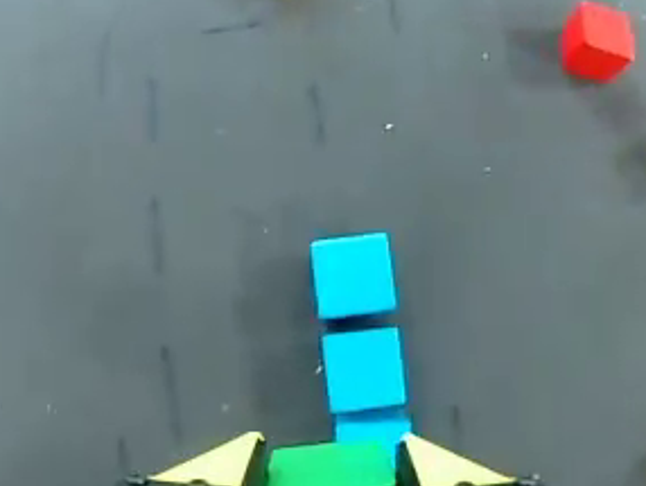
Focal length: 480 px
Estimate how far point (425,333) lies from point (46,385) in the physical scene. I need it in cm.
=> 19.6
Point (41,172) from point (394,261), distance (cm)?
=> 19.4
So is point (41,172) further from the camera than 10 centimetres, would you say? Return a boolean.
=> true
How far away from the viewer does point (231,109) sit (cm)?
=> 22.8
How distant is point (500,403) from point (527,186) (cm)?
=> 10.5
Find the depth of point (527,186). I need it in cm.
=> 21.7
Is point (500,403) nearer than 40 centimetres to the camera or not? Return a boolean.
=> true
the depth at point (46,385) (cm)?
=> 21.2
